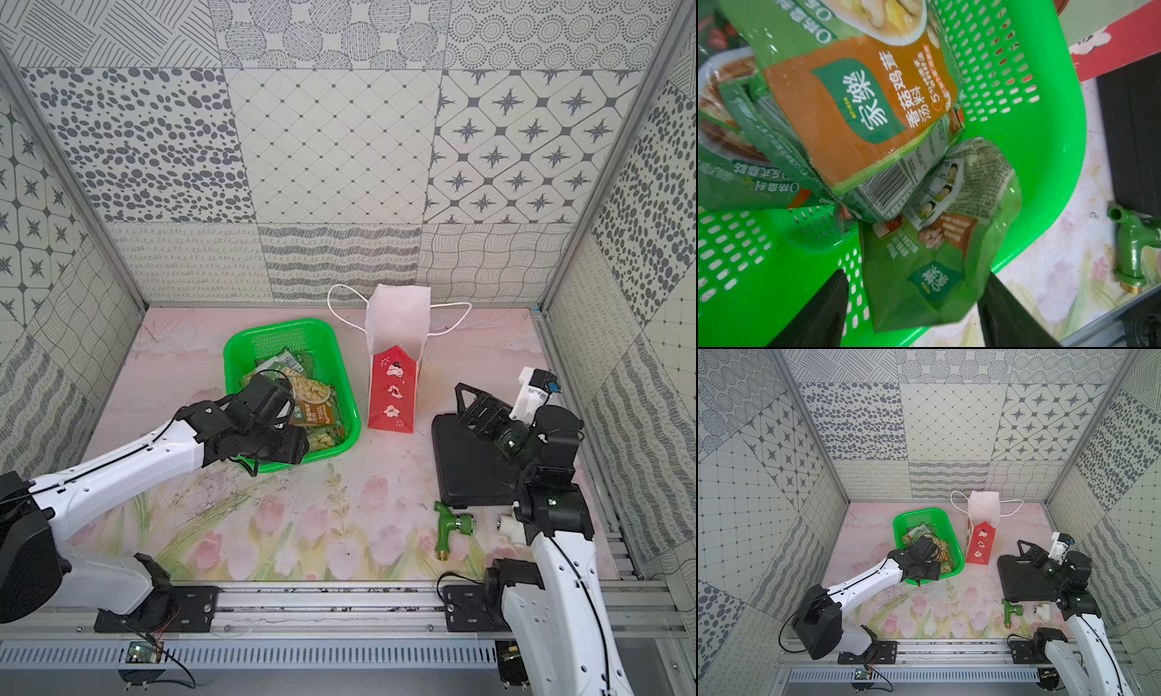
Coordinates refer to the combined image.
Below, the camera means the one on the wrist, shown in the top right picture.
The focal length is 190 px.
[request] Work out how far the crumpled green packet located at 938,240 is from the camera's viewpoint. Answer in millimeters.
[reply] about 109 millimeters
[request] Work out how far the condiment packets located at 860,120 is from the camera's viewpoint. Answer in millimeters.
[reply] about 99 millimeters
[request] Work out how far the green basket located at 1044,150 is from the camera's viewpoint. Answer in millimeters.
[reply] about 141 millimeters
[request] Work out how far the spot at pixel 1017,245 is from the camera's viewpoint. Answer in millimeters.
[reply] about 126 millimeters
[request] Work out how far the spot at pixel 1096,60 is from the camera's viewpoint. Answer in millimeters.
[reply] about 208 millimeters
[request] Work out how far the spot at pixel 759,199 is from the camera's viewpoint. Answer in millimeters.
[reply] about 118 millimeters
